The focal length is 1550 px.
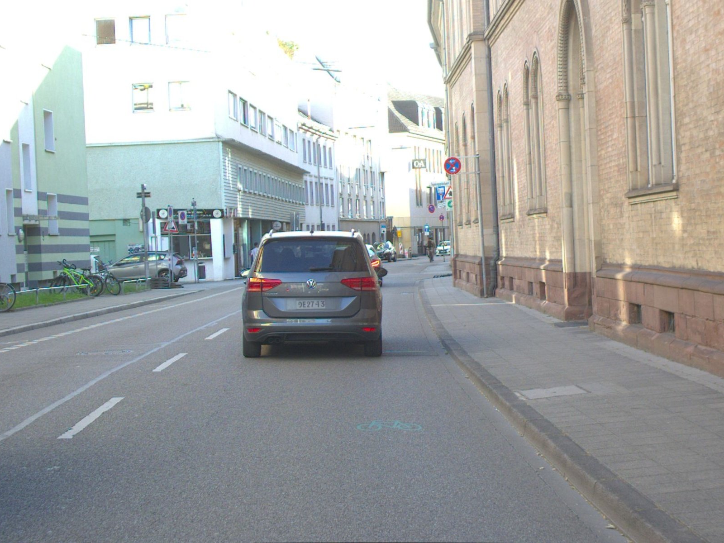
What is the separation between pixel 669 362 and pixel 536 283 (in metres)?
14.2

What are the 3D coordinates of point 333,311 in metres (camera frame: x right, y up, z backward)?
(-0.35, -0.47, -18.60)

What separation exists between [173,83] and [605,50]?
51.0 m

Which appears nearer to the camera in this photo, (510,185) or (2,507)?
(2,507)

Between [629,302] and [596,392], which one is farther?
[629,302]

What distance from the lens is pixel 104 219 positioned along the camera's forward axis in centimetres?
5643

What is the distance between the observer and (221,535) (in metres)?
8.04

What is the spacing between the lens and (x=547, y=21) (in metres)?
27.2

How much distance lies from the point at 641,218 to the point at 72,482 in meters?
10.5

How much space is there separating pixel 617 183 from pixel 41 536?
13.5 metres

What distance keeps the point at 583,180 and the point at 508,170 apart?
11635 mm

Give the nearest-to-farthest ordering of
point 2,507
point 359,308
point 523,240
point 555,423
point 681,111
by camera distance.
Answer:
point 2,507, point 555,423, point 681,111, point 359,308, point 523,240

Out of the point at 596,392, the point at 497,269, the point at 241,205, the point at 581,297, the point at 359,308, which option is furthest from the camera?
the point at 241,205

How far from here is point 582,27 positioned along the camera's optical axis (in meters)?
23.1

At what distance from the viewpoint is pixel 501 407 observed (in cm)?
1417

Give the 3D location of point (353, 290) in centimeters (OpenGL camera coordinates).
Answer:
(-10, -23, -1862)

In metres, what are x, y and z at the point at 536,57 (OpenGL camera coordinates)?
(3.27, 3.97, -28.95)

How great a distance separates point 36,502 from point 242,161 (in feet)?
206

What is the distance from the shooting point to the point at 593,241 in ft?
77.4

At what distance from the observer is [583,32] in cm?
2316

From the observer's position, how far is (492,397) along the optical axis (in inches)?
588

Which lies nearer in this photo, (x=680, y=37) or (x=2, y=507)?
(x=2, y=507)

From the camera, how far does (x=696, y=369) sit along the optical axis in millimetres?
14951
